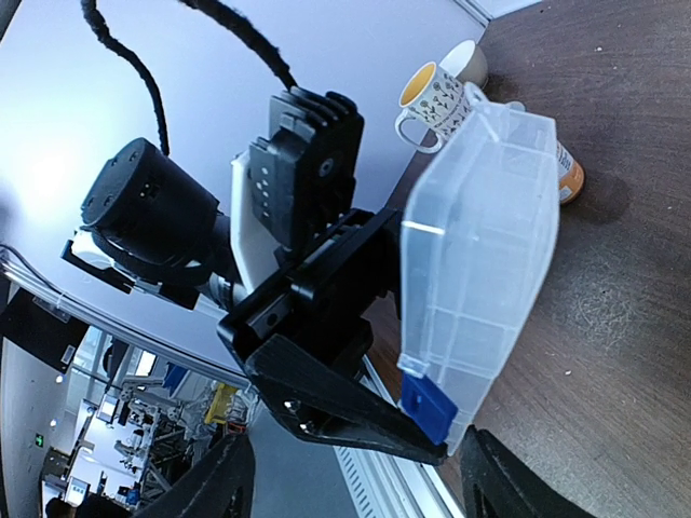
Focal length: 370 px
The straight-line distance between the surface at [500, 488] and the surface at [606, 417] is 22 cm.
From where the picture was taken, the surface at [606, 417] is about 20 cm away.
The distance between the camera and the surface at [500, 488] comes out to 7 cm.
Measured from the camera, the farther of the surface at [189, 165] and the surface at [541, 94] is the surface at [189, 165].
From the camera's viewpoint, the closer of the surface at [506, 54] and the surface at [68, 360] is the surface at [506, 54].
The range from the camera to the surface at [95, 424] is 296 cm.
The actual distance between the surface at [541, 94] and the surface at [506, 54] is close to 18 cm.
